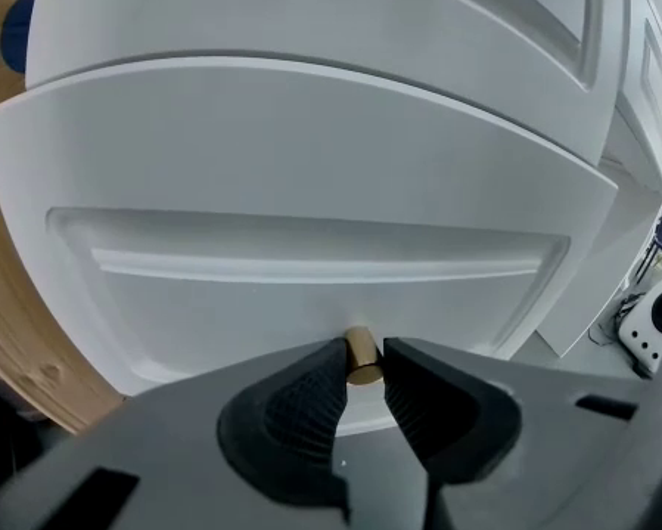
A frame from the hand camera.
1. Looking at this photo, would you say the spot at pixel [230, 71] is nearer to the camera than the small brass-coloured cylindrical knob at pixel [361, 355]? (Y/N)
Y
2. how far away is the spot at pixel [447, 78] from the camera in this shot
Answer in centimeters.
Maybe 7 cm.
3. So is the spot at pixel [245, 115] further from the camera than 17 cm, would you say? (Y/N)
N
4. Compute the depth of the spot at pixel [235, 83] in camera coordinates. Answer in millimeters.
Maybe 61 mm.
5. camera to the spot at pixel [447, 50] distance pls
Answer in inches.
Maybe 2 in.
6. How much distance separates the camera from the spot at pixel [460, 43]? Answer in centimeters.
Roughly 6 cm from the viewpoint.
